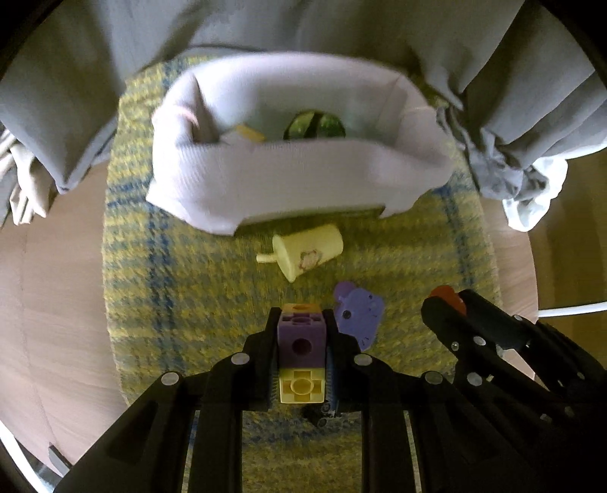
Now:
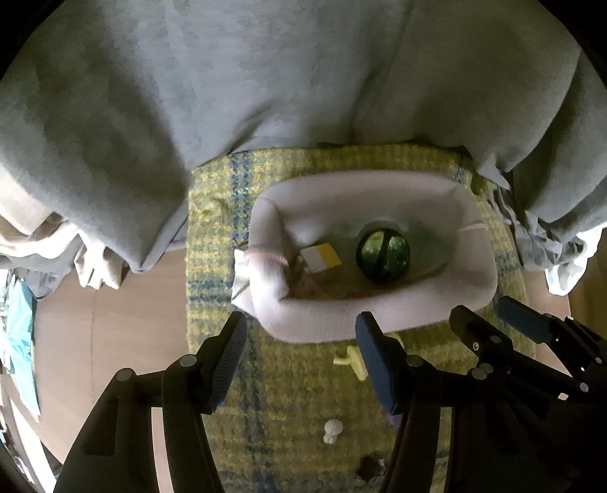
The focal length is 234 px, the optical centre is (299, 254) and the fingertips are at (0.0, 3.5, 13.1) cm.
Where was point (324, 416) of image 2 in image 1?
[250, 334]
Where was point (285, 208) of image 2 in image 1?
[205, 81]
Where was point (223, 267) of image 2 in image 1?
[143, 168]
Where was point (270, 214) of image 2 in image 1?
[187, 82]
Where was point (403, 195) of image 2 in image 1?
[339, 81]
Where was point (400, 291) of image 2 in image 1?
[327, 140]
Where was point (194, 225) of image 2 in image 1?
[122, 134]
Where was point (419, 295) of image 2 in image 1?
[352, 149]
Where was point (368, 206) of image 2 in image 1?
[300, 91]
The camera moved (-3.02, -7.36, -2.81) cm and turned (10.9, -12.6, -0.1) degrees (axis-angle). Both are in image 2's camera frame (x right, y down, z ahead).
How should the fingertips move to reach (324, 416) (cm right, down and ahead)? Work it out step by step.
Same point in image 1: (250, 334)
Lens distortion: too large to triangulate
Estimated depth ~ 22.1 cm
Right of the camera ~ 2.9 cm
Down from the camera ~ 18.6 cm
From the fingertips = (right, down, depth) - fingertips = (2.9, 18.6, 22.1) - (0.0, 3.5, 13.1) = (2.9, 15.1, 9.0) cm
Is that point where the fingertips would close? no
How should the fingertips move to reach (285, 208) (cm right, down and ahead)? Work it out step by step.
Same point in image 1: (205, 81)
Lens distortion: too large to triangulate
Estimated depth ~ 21.1 cm
Right of the camera ~ -1.3 cm
Down from the camera ~ -4.3 cm
From the fingertips = (right, down, depth) - fingertips = (-1.3, -4.3, 21.1) - (0.0, 3.5, 13.1) = (-1.3, -7.8, 8.0) cm
Is that point where the fingertips would close? no
